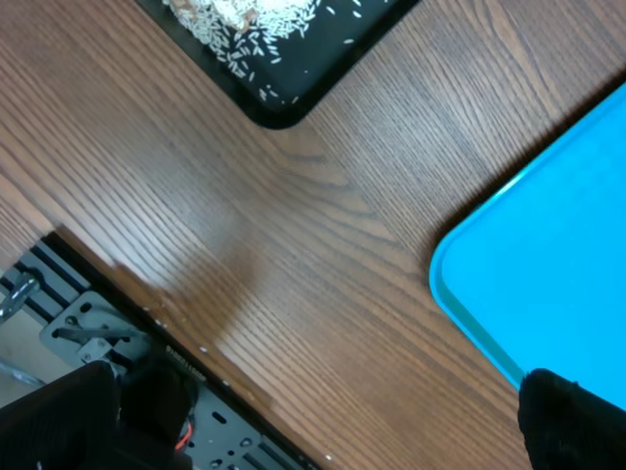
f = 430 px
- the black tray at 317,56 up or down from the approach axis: Up.
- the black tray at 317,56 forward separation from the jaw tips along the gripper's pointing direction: 257 mm.
